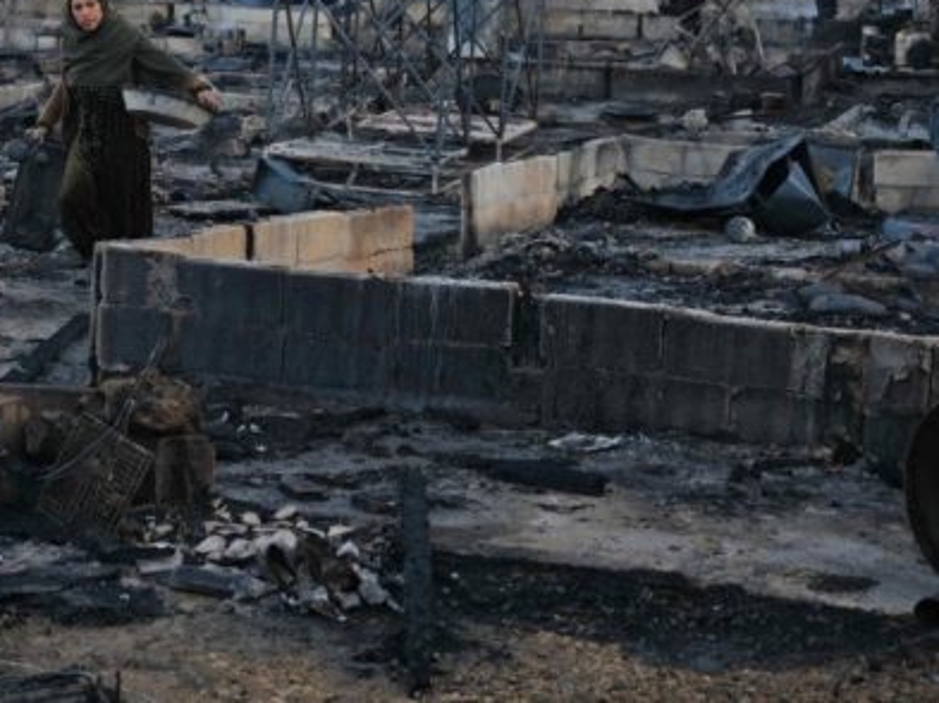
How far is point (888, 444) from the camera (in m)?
7.184
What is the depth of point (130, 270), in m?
8.195
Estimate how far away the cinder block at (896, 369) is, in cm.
714.5
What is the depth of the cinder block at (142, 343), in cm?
822.7
